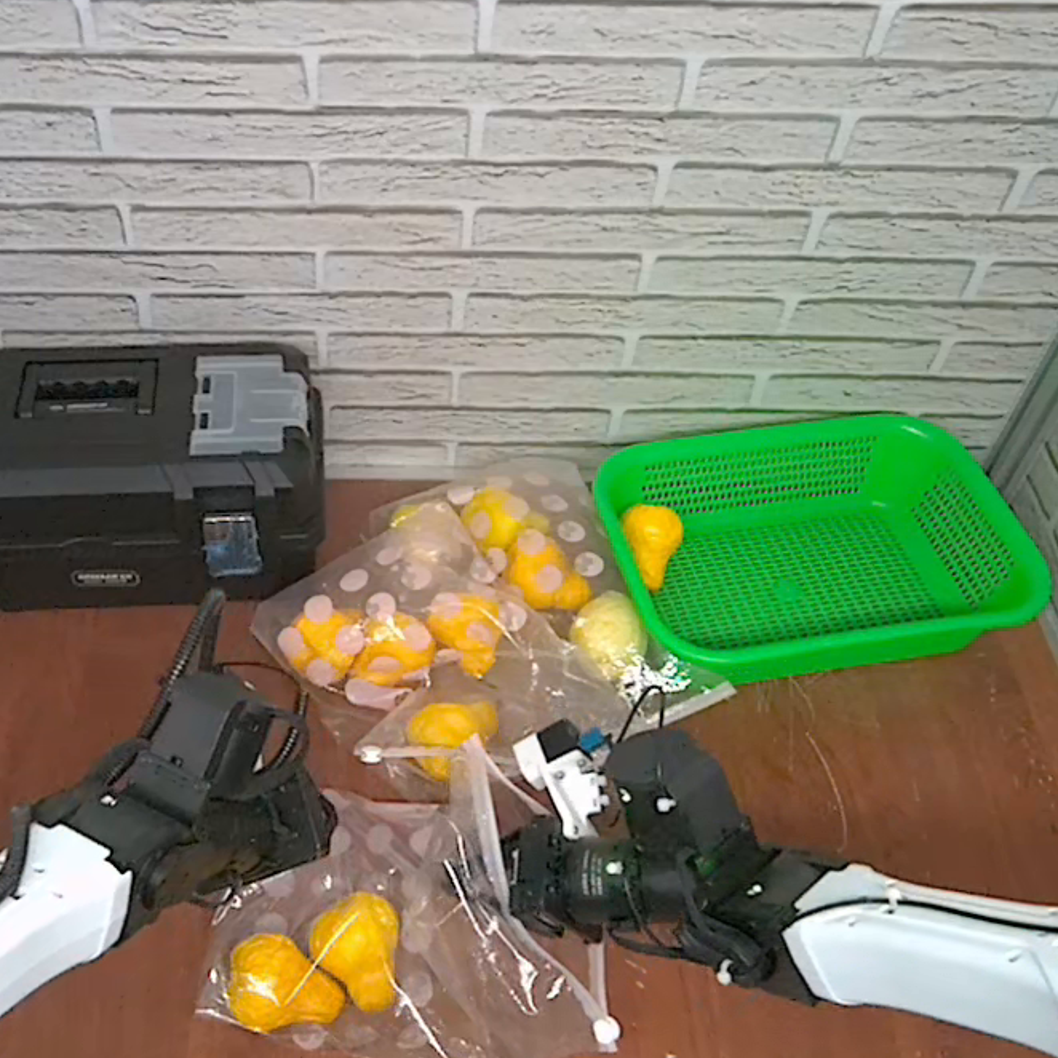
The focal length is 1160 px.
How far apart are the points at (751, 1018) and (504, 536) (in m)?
0.47
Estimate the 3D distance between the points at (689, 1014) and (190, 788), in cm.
45.2
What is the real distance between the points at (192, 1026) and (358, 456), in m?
0.62
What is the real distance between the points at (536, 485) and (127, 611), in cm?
40.9
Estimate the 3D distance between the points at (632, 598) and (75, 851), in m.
0.59
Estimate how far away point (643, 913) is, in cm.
74.3
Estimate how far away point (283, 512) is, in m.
1.00
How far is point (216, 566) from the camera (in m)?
1.05
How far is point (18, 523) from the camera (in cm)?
101.8
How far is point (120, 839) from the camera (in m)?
0.61
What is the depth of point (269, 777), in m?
0.75
